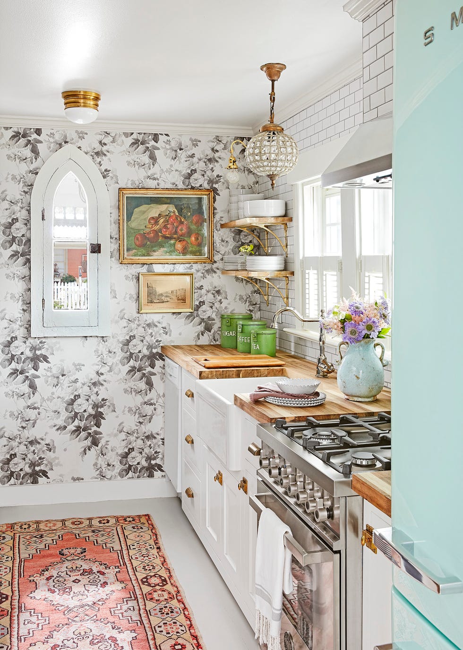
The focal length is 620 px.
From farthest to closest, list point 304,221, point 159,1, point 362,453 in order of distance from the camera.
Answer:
point 304,221
point 159,1
point 362,453

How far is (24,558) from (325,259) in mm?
2369

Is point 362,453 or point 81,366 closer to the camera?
point 362,453

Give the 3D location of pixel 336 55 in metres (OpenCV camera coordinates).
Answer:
(0.49, -1.26, 2.93)

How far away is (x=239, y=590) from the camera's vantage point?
2721mm

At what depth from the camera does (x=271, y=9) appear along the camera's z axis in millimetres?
2400

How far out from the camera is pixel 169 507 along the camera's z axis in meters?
4.29

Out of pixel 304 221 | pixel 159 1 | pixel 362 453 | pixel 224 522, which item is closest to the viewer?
pixel 362 453

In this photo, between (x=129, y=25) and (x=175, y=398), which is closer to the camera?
(x=129, y=25)

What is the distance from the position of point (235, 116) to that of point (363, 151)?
256 cm

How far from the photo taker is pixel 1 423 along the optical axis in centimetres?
426

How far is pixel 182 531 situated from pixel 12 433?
1.38 meters

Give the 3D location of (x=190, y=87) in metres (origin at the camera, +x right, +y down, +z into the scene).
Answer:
(-0.23, -1.32, 3.47)

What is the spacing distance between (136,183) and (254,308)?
125cm

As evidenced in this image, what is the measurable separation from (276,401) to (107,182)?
249cm

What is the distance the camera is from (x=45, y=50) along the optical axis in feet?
9.40

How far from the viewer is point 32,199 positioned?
4.18m

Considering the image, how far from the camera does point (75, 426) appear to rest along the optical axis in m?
4.38

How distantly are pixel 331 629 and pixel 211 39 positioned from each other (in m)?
2.34

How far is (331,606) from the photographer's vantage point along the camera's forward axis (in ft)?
5.53

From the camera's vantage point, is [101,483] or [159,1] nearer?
[159,1]

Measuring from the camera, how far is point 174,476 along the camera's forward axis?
13.7 feet

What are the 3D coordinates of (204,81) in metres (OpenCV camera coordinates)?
(-0.14, -1.31, 3.36)
